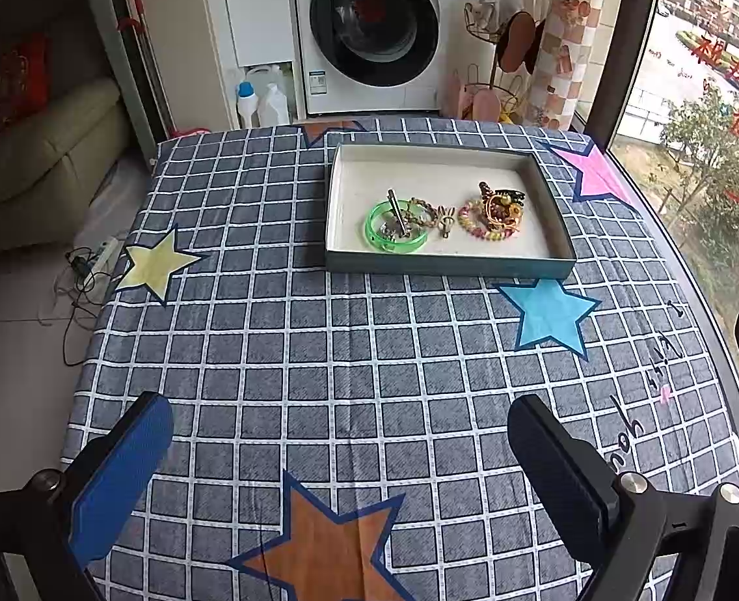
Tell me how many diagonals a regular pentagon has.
A regular pentagon has five diagonals.
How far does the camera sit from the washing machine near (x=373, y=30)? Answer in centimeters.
around 115.8 cm
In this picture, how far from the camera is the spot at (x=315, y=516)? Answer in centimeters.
around 32.3 cm
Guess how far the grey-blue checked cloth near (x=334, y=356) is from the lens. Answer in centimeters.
around 41.8 cm
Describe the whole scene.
A table covered with a grey checked cloth with colourful stars holds a shallow open box containing bracelets and other small jewellery. Behind it are a white front-loading washing machine and some bottles, with a sofa on the left and a window on the right. Two open gripper jaws show at the lower left and lower right.
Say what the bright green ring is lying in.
The bright green ring is lying in a shallow open box with a pale inside.
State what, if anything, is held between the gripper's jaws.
Nothing; the jaws are open and empty.
